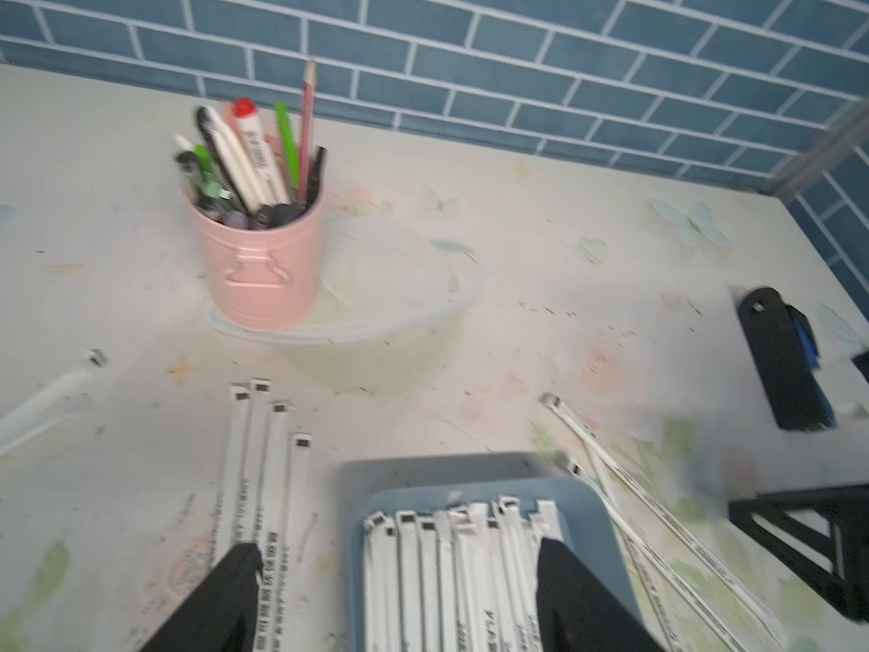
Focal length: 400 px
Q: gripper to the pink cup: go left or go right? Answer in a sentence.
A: To line up with the pink cup, the gripper must shift left.
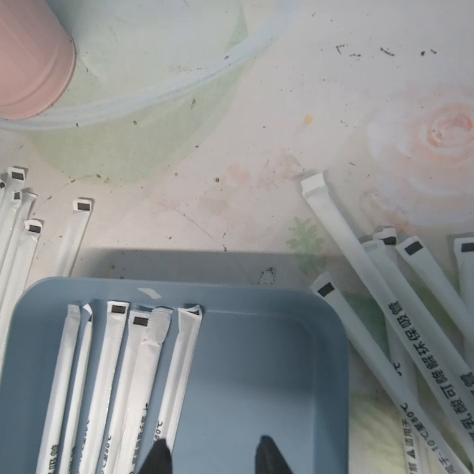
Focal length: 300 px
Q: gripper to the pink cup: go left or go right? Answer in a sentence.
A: To line up with the pink cup, the gripper must shift left.
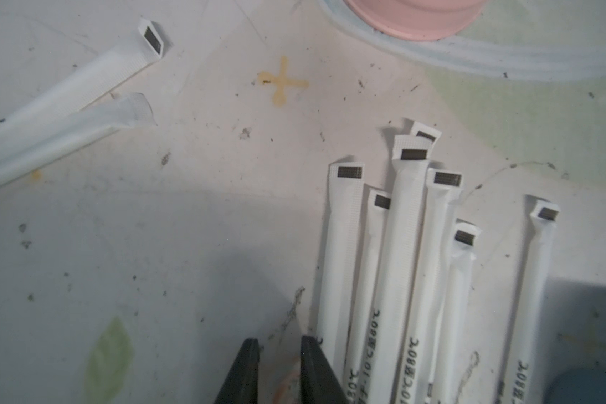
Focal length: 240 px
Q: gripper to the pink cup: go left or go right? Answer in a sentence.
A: To line up with the pink cup, the gripper must shift right.
